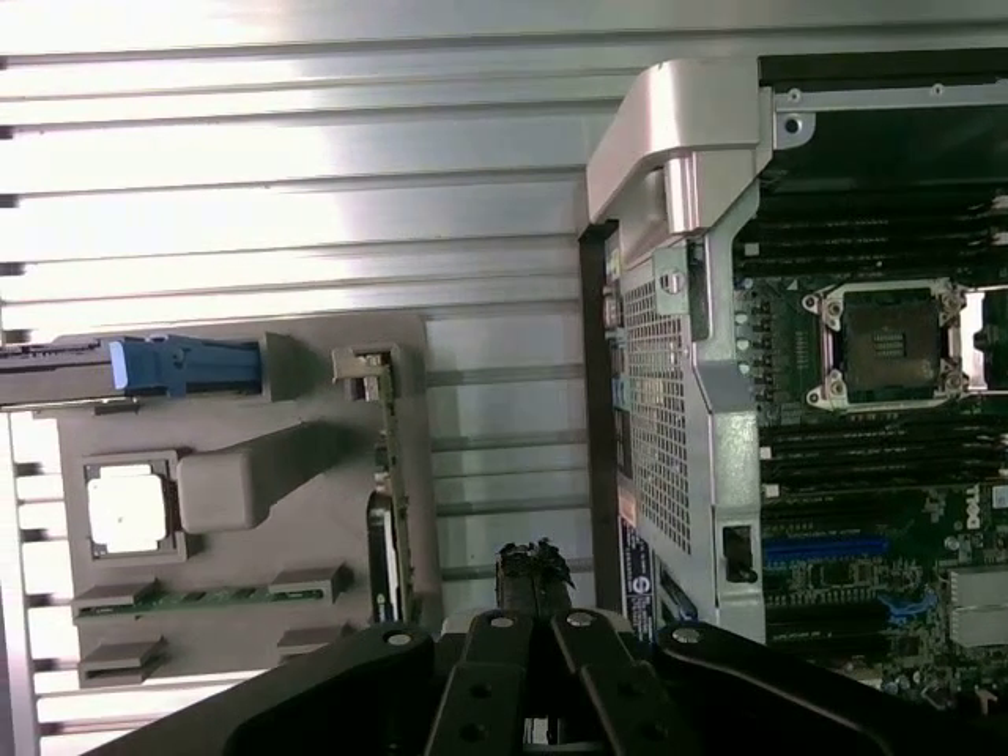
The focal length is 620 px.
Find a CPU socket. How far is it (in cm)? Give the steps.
Position in the image: (890, 345)
Edges: (821, 349), (960, 342)
Size in pixels = √((960 − 821)² + (349 − 342)²) = 139 px
Physical size ≈ 8.2 cm
Distance from the camera = focal length × physical size / size in pixels = 620 × 8.2 / 139 = 36.6 cm
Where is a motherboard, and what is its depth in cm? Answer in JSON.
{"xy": [873, 295], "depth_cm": 35.8}
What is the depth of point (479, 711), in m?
0.079
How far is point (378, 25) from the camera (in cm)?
36.4
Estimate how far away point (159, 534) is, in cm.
35.0
